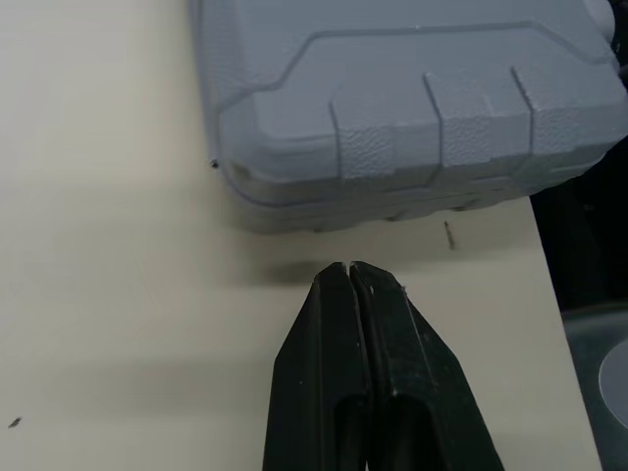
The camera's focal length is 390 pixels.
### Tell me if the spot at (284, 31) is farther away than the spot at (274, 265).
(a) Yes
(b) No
(b) No

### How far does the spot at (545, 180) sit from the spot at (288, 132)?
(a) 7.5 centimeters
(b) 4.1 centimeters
(a) 7.5 centimeters

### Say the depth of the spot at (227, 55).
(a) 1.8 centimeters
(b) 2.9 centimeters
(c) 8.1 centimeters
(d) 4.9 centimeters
(c) 8.1 centimeters

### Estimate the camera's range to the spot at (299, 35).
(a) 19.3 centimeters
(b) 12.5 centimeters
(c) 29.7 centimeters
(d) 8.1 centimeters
(d) 8.1 centimeters

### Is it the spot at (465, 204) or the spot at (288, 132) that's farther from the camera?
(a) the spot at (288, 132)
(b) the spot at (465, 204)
(b) the spot at (465, 204)

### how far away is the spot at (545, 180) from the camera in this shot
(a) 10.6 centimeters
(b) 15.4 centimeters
(a) 10.6 centimeters

